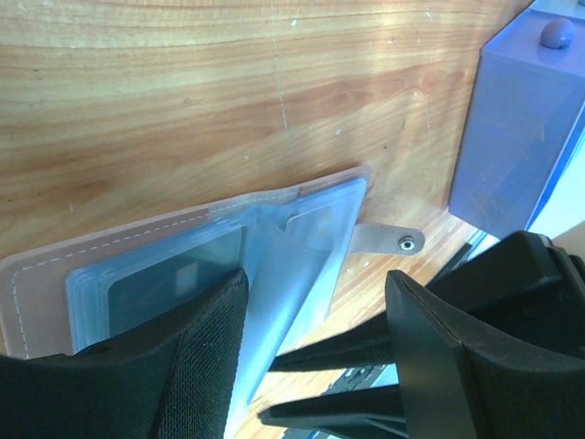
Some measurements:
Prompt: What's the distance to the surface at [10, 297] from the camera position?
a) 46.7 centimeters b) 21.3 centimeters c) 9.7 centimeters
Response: c

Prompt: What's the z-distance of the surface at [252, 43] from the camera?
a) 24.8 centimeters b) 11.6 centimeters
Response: b

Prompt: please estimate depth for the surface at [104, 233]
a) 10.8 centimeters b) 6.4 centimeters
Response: a

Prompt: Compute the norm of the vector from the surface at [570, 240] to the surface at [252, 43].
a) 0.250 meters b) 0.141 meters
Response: b

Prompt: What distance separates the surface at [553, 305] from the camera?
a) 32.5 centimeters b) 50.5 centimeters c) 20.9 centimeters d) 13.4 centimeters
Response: d

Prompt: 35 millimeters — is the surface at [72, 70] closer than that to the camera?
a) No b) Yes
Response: a

